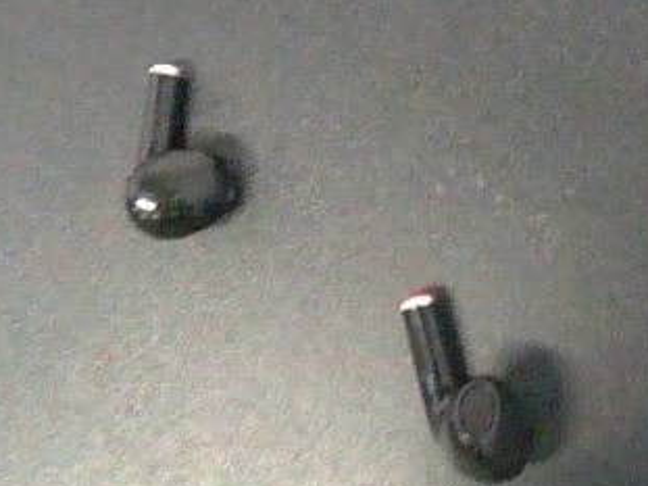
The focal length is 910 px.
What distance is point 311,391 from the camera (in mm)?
155

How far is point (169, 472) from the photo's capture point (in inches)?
6.45

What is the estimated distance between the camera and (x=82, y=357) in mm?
172

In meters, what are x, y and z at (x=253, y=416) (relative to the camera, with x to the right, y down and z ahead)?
(-0.012, 0.030, 0.159)

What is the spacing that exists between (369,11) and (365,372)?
0.06m

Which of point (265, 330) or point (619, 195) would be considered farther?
point (265, 330)

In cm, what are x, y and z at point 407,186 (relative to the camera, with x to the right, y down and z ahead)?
(1.4, -1.0, 15.1)

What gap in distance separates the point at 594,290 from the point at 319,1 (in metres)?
0.07

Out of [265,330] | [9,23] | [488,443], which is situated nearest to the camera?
[488,443]

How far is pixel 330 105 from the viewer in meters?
0.16

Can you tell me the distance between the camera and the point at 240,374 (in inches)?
6.31

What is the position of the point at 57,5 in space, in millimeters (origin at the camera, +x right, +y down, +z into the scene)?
(-51, -46, 180)

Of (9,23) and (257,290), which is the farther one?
(9,23)

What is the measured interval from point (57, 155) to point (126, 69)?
2.1 centimetres

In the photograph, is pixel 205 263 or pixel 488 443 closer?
pixel 488 443

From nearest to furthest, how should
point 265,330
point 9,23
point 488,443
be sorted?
1. point 488,443
2. point 265,330
3. point 9,23

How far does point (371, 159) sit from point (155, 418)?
6.0 cm

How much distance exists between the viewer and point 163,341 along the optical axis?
166mm

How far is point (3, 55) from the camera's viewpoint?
18.4 centimetres

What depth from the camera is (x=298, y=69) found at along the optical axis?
160mm

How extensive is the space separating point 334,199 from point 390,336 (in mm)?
25

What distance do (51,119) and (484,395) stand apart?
10.0cm

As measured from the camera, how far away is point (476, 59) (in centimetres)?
14.8
